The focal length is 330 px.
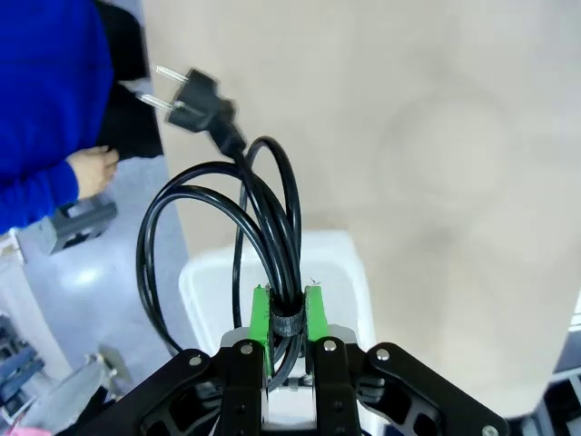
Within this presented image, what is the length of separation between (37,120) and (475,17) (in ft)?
2.039

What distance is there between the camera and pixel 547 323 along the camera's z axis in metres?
0.368

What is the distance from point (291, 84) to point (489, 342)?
1.488 feet

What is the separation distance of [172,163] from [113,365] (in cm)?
260.5

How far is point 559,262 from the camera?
33.7 cm

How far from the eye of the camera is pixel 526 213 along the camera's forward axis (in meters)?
0.334

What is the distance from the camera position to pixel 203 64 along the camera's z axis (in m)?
0.382

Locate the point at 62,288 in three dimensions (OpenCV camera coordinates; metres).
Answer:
(-1.806, 0.511, 2.161)

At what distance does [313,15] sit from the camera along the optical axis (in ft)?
1.074

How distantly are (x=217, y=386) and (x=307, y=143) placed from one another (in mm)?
328

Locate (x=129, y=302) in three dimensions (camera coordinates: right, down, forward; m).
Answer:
(-1.026, 0.501, 1.916)

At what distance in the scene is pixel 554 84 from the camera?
0.271 metres

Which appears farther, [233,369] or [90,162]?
[90,162]

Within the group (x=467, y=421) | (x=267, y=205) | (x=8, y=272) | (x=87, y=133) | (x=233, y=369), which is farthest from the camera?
(x=8, y=272)

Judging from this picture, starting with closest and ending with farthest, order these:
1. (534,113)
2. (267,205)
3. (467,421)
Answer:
(467,421), (267,205), (534,113)

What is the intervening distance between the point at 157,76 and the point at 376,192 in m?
0.334

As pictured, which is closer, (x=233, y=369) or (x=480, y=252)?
(x=233, y=369)

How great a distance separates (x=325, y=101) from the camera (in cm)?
36.1

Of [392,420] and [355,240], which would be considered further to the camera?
[355,240]

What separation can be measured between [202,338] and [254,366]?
0.332m

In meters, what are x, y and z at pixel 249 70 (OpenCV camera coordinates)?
(-0.048, -0.188, 0.371)

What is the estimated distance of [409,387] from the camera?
86mm

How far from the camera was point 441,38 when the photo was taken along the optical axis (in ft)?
0.978
